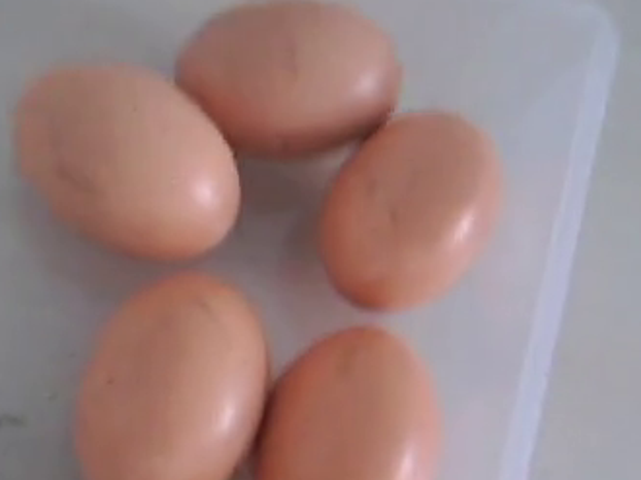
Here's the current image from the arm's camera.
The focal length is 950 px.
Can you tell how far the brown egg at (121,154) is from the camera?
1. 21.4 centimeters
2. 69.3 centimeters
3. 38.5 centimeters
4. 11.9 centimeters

1

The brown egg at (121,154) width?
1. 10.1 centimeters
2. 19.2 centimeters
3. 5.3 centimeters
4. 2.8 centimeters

3

